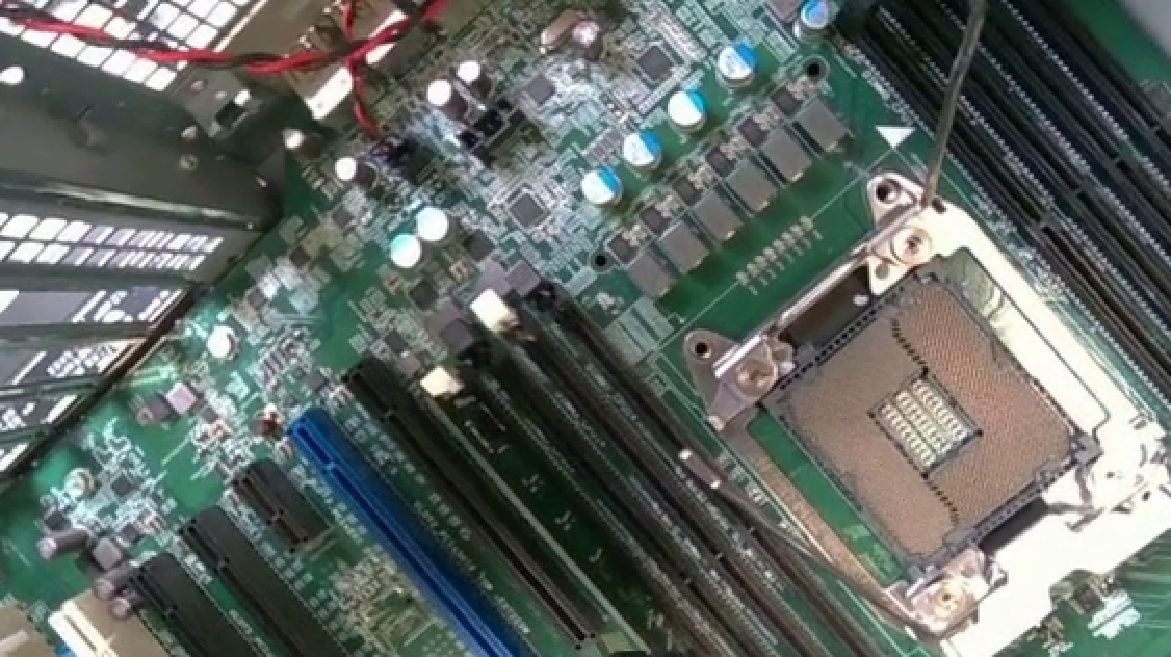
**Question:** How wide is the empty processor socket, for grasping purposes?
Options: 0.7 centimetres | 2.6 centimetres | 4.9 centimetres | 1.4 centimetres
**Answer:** 4.9 centimetres

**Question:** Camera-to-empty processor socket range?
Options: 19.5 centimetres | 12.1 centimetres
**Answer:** 19.5 centimetres

